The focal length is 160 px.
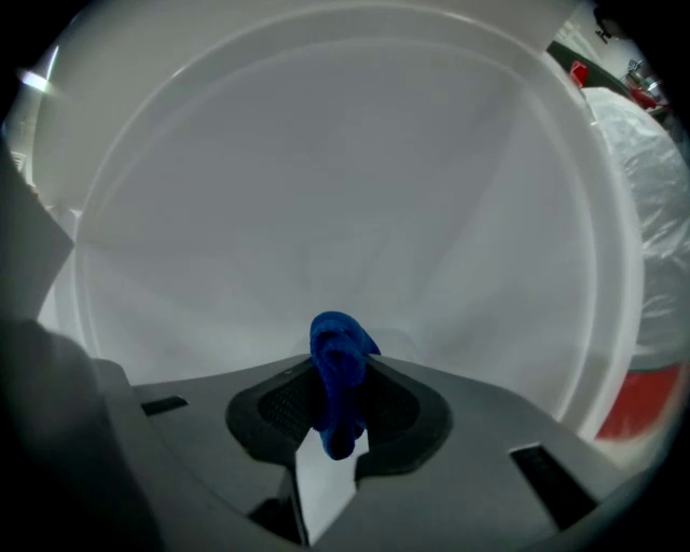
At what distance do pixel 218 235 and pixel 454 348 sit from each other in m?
0.315

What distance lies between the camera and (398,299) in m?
0.166

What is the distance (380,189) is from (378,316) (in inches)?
5.28

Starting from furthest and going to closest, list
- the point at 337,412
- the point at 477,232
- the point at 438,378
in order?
the point at 477,232 → the point at 337,412 → the point at 438,378

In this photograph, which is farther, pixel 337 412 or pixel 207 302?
pixel 207 302

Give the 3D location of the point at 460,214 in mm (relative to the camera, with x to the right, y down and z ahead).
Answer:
(122, -64, 147)

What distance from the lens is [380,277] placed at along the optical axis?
16.7 centimetres

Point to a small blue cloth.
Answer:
(342, 350)

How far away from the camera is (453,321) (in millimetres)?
160

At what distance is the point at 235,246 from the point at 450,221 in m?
0.244

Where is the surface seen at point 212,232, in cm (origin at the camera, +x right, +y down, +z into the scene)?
(-16.6, -5.2, 16.7)

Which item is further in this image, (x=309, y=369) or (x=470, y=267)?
(x=470, y=267)

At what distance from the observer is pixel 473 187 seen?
140mm

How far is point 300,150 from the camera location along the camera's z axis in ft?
0.504

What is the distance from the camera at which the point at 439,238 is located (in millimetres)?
156

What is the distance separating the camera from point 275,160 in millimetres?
157

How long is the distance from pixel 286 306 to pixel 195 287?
5.60 inches

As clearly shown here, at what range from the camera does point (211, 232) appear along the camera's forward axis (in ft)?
0.548
